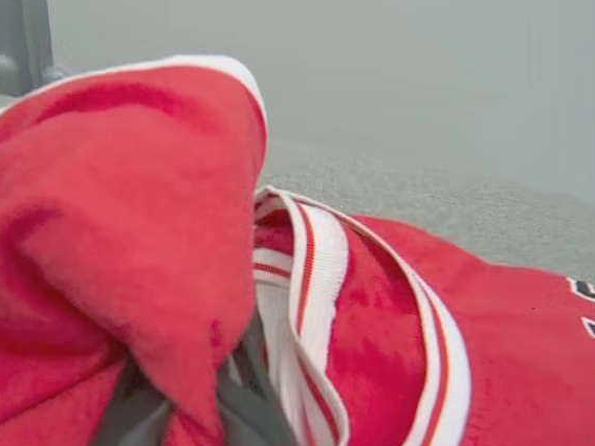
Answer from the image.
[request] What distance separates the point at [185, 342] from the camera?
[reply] About 7.7cm.
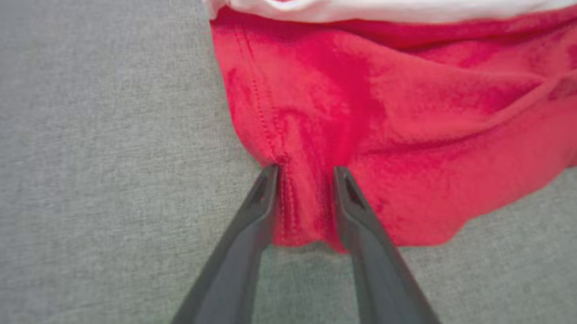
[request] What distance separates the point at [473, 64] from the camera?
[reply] About 13.1cm.
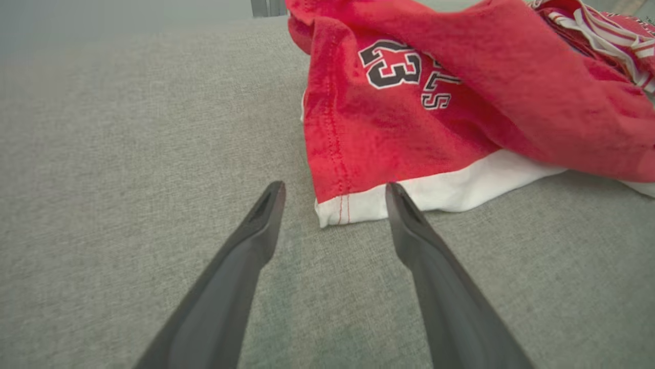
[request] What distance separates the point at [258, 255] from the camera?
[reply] About 7.8cm.
